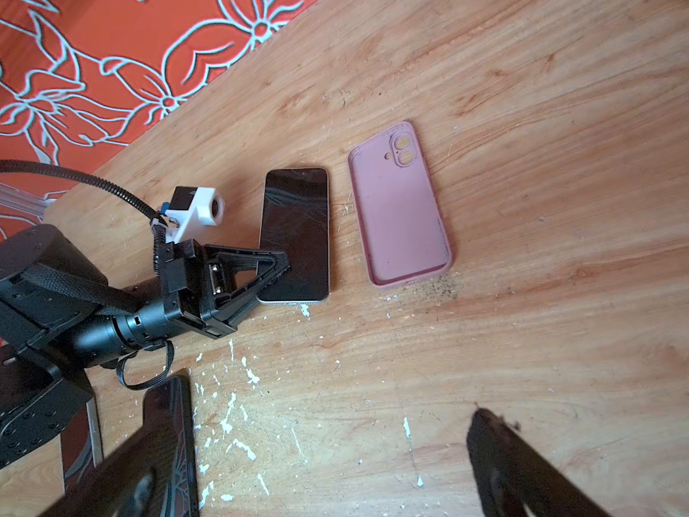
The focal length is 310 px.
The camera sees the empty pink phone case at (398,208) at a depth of 0.29 m.
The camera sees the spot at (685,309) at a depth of 0.20 m.
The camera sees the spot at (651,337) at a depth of 0.20 m.
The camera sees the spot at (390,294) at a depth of 0.28 m.
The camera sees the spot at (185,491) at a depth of 0.31 m.
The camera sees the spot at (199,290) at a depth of 0.26 m.
